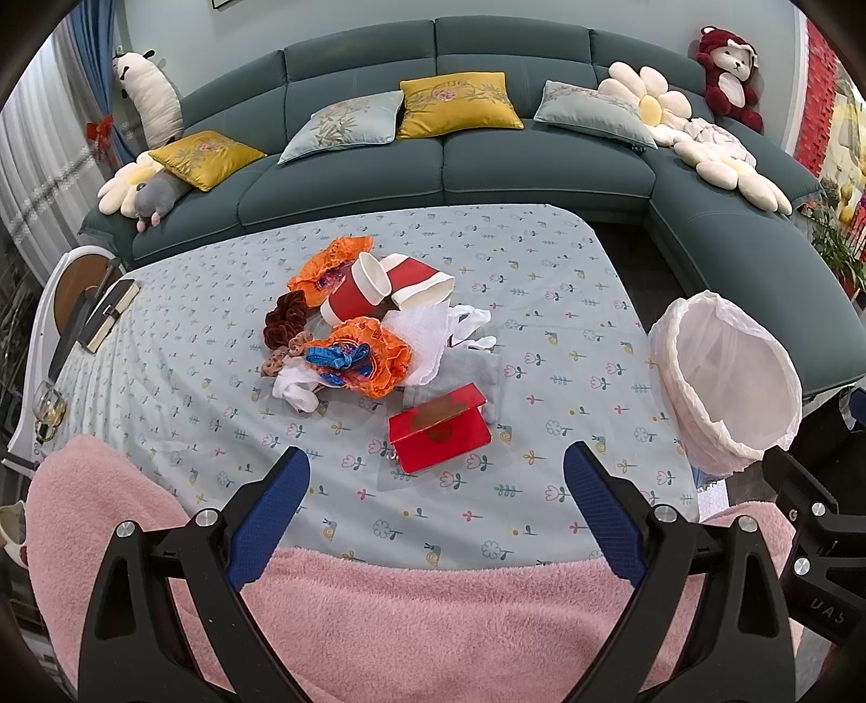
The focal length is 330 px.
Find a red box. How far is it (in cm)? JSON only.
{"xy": [431, 420], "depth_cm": 28.4}
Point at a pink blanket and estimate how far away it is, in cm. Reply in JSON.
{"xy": [359, 633], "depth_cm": 19.0}
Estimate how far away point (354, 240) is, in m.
0.491
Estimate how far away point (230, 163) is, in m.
1.045
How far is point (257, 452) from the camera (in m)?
0.316
